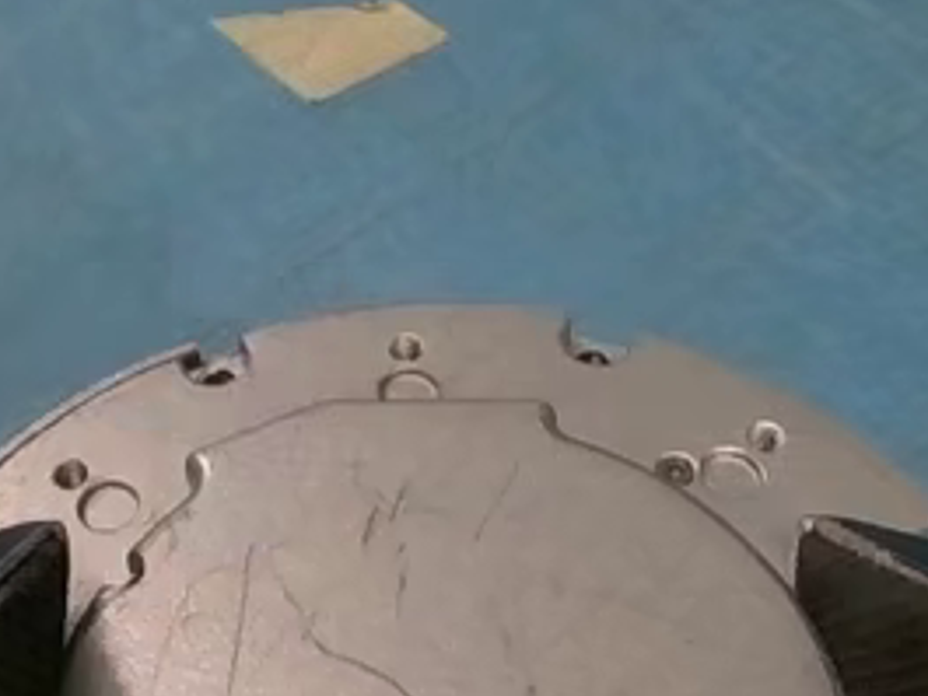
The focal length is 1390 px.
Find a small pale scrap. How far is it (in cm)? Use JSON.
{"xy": [327, 47], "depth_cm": 21.3}
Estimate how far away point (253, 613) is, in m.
0.096
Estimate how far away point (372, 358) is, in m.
0.119
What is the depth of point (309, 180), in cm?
19.7
